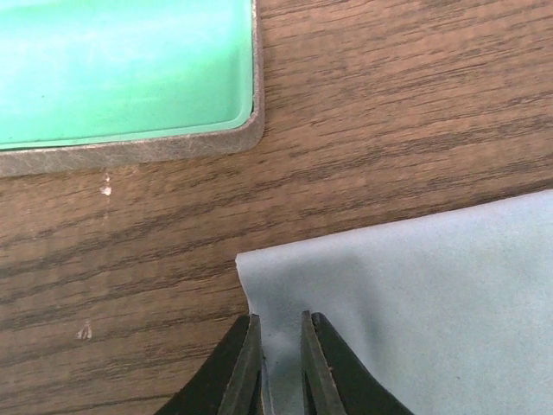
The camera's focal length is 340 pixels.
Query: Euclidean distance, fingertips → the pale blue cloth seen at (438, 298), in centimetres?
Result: 4.5
